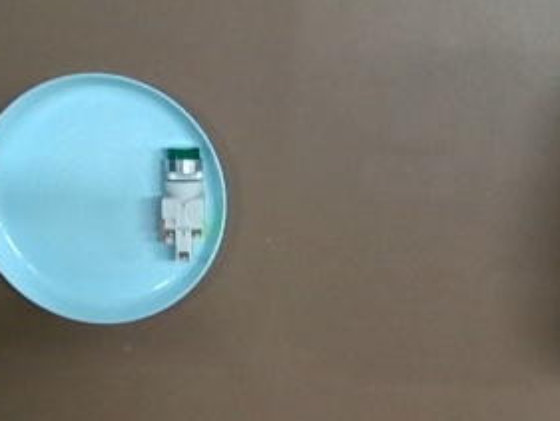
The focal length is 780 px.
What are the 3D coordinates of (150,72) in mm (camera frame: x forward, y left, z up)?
(563, 94, 99)

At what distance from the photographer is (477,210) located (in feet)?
1.936

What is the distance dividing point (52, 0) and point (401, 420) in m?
0.417

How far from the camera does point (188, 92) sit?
56.6 centimetres

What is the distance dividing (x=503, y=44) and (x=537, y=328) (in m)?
0.221

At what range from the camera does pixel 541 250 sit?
598 millimetres

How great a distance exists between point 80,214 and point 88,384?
5.46 inches

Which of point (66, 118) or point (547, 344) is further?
point (547, 344)

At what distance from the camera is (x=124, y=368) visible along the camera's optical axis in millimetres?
606

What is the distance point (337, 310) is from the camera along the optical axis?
602mm

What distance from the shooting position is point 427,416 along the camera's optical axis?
2.040 ft

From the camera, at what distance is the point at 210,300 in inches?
23.53

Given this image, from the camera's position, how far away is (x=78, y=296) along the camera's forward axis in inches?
23.14

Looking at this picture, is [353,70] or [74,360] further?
[74,360]

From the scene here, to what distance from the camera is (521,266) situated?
1.968 ft

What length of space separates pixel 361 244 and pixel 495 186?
110 mm

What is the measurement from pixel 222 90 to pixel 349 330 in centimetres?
20.9

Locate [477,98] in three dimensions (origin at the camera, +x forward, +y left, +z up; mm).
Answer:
(574, -145, 82)

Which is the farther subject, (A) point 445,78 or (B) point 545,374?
(B) point 545,374

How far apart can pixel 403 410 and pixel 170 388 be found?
0.189m

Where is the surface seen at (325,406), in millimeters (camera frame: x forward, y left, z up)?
(617, -37, -158)
